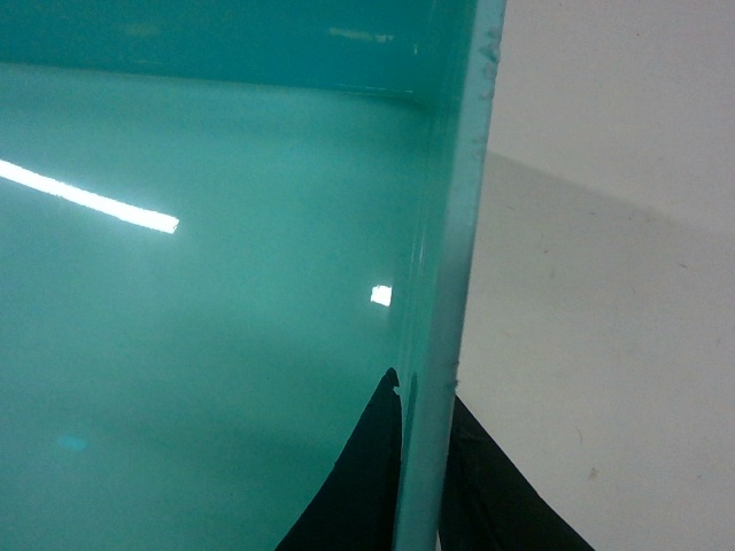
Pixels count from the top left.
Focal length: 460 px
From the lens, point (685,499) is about 14.5 centimeters away.
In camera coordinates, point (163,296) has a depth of 15.9 centimeters.
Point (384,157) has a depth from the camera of 16.1 centimeters.
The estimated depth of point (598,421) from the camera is 14.7 centimeters.
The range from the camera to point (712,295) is 15.6 centimeters.
